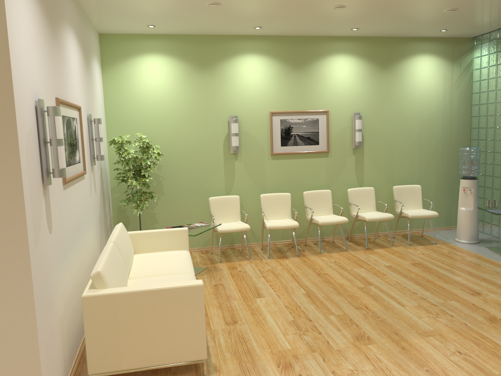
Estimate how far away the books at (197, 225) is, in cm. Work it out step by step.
Endpoints: (181, 225), (209, 224)
Actual size ≈ 38.7 cm
Apparent size = √((209 - 181)² + (225 - 224)²) = 28 px
Focal length ≈ 430 px
Depth = focal length · actual size / apparent size = 430 · 38.7 / 28 = 594.3 cm
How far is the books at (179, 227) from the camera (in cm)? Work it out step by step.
Endpoints: (165, 226), (189, 228)
Actual size ≈ 31.9 cm
Apparent size = √((189 - 165)² + (228 - 226)²) = 24 px
Depth = focal length · actual size / apparent size = 430 · 31.9 / 24 = 571.5 cm
